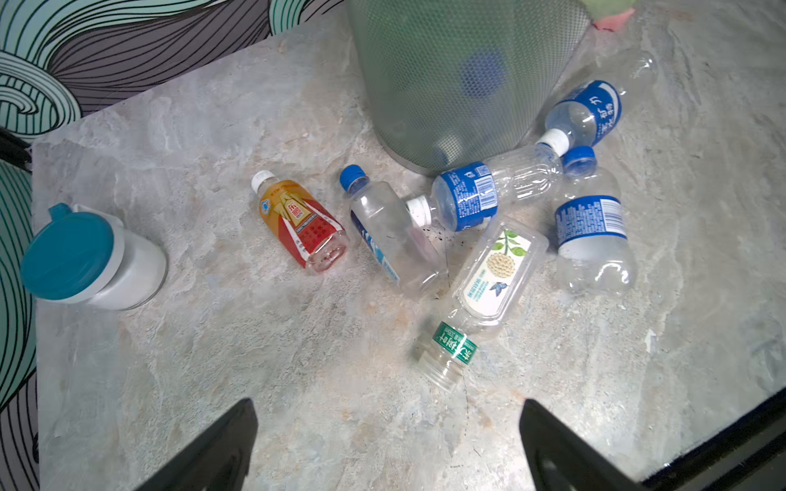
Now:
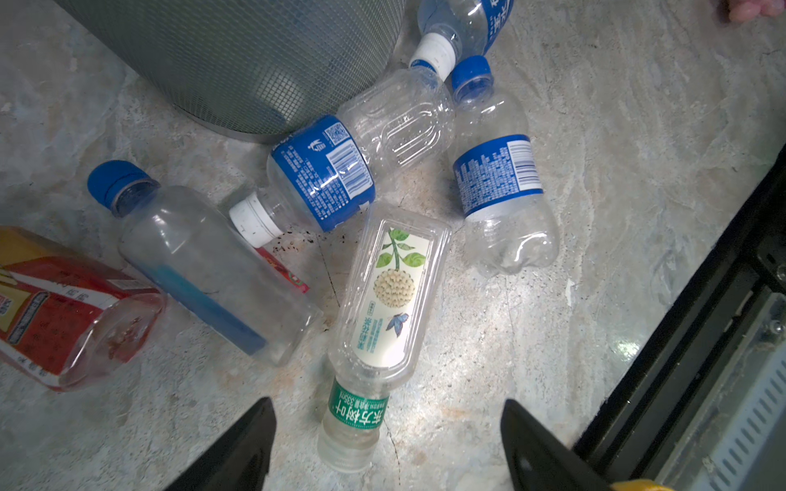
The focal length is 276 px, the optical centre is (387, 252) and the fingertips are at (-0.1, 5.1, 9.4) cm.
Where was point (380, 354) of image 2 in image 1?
[482, 304]
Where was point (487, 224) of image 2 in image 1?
[576, 251]
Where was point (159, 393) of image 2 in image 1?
[327, 299]
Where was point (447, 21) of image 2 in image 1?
[566, 123]
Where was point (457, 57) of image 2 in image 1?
[571, 145]
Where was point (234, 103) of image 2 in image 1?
[422, 148]
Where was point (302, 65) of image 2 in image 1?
[468, 134]
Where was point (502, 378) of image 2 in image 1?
[570, 388]
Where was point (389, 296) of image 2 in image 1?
[496, 269]
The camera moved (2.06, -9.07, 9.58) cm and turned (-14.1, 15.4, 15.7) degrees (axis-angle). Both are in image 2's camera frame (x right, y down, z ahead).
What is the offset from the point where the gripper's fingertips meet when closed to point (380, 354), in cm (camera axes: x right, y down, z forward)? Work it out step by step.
Match in image 1: (482, 304)
Lens distortion: small
Corrected for the turn = (482, 304) rotated by (14.1, -15.4, -15.7) degrees = (405, 219)
Parallax in y = 219 - 354 = -135 px
Pixels from centre = 219 - 252 = -33 px
Depth = (focal length · move down - pixels from centre · move ahead) / parallax = (276 · (-9.07) - (-33) · 9.58) / (-135) = (-2503.32 - (-316.14)) / (-135) = -2187.18 / (-135) = 16.2 cm
Right of the camera ≈ -0.4 cm
Down from the camera ≈ 5.5 cm
From the fingertips = (right, down, depth) - fingertips = (-0.4, 5.5, 16.2) - (-0.1, 5.1, 9.4) = (-0.3, 0.4, 6.8) cm
Between the fingers? no
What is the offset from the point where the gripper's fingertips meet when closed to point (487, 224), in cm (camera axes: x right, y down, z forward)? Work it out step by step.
Match in image 1: (576, 251)
Lens distortion: small
Corrected for the turn = (576, 251) rotated by (14.1, -15.4, -15.7) degrees = (474, 148)
Parallax in y = 148 - 224 = -76 px
Pixels from centre = 148 - 252 = -104 px
Depth = (focal length · move down - pixels from centre · move ahead) / parallax = (276 · (-9.07) - (-104) · 9.58) / (-76) = (-2503.32 - (-996.32)) / (-76) = -1507 / (-76) = 19.8 cm
Right of the camera = (x - centre x) · depth / focal length = (487 - 387) · 19.8 / 276 = 7.2 cm
Down from the camera = (y - centre y) · depth / focal length = (224 - 252) · 19.8 / 276 = -2.0 cm
From the fingertips = (right, down, depth) - fingertips = (7.2, -2.0, 19.8) - (-0.1, 5.1, 9.4) = (7.3, -7.1, 10.4) cm
Between the fingers? no
